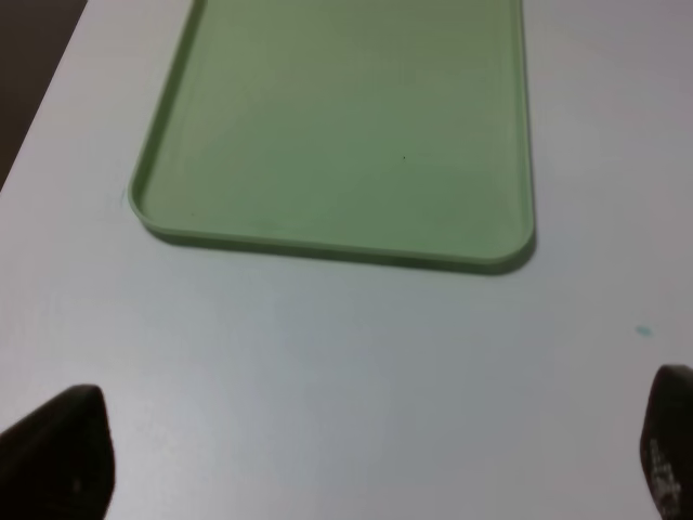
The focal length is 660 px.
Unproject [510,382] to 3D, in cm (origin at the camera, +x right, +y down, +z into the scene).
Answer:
(9.5, 7.3, 38.1)

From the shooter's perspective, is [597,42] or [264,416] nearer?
[264,416]

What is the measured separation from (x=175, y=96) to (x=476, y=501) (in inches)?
13.71

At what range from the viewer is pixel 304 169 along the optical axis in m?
0.460

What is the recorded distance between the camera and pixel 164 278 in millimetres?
415

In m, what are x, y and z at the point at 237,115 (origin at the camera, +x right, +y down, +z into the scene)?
(-0.079, -0.104, 0.487)

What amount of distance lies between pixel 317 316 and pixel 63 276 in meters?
0.162

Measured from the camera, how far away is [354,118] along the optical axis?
1.595ft

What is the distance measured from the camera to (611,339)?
397mm

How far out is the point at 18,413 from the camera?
0.370m

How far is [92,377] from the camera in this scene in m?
0.380

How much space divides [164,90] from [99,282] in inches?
6.24

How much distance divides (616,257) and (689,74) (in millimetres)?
194

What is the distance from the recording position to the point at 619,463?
14.08 inches

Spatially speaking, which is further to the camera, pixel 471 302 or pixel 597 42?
pixel 597 42

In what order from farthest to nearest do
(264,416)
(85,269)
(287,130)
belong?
1. (287,130)
2. (85,269)
3. (264,416)

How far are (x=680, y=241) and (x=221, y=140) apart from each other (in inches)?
12.57

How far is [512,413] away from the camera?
372 mm

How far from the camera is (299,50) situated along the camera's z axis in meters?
0.524

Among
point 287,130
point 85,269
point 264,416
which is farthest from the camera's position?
point 287,130

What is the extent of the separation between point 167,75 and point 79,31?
4.05 inches

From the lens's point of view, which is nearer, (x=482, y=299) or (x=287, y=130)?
(x=482, y=299)

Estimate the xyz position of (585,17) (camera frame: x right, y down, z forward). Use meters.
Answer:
(0.200, -0.199, 0.554)
